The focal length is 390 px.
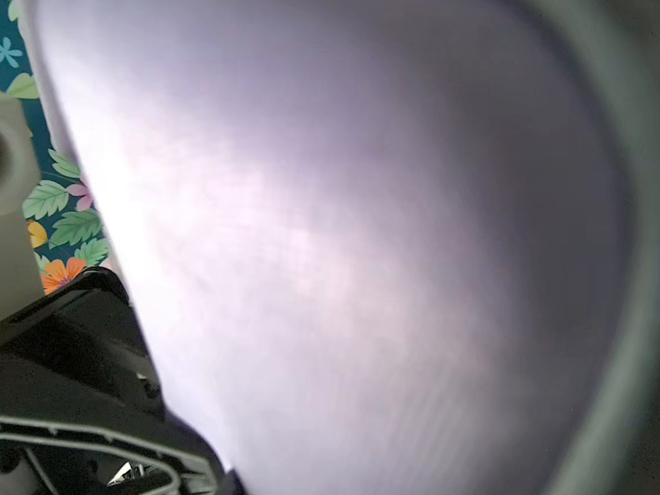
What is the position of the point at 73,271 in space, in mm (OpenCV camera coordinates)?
(-382, 34, 554)

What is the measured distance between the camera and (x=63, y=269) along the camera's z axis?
1.787 feet

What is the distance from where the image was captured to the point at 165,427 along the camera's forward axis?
0.104m

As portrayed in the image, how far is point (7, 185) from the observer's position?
9.7 centimetres

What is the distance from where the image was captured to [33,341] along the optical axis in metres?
0.125

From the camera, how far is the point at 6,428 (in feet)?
0.338

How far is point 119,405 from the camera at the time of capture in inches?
4.27

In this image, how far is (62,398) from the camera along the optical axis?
0.107m

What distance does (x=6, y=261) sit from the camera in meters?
0.122

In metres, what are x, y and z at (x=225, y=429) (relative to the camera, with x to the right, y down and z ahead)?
(-0.025, 0.040, 0.088)

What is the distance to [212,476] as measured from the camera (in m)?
0.097
